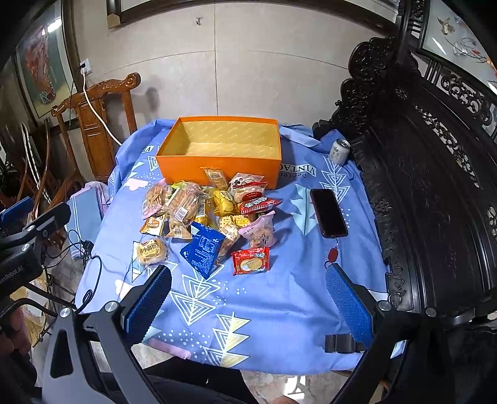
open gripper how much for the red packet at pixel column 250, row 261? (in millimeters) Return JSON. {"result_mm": 75}
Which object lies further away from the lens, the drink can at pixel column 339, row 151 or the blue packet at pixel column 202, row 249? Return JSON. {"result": "drink can"}
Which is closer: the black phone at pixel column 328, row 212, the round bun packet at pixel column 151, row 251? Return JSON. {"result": "round bun packet"}
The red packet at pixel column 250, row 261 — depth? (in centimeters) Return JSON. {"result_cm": 39.5}
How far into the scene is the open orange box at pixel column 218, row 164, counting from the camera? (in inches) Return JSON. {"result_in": 18.7}
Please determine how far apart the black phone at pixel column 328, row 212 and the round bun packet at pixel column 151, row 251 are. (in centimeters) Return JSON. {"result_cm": 46.9}
